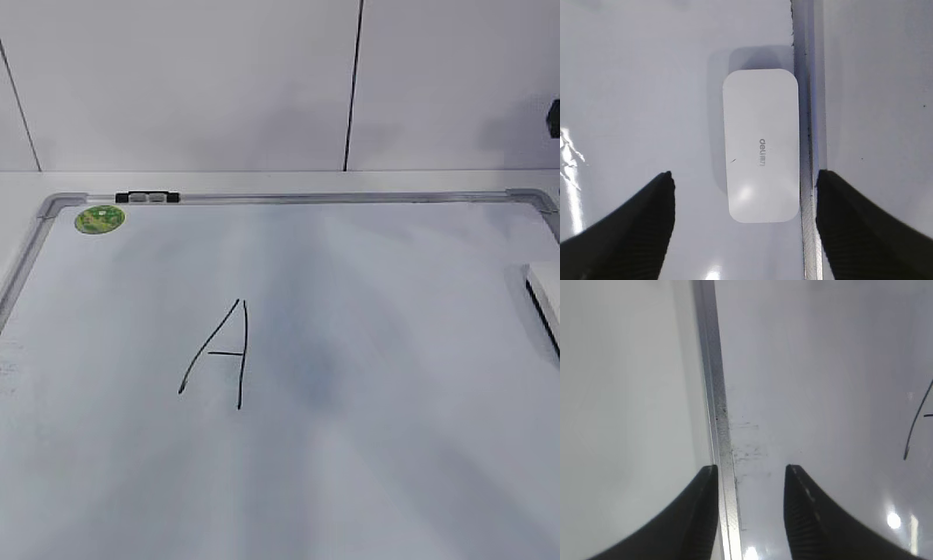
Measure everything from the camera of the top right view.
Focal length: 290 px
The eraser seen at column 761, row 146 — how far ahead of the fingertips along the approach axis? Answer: About 10.9cm
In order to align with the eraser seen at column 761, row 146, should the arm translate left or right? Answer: Right
